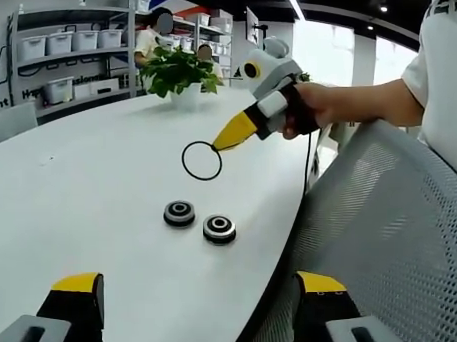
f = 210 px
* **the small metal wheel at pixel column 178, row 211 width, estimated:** 4.0 cm
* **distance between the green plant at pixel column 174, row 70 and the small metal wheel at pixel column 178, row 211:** 75.2 cm
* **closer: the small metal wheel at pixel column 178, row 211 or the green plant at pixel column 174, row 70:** The small metal wheel
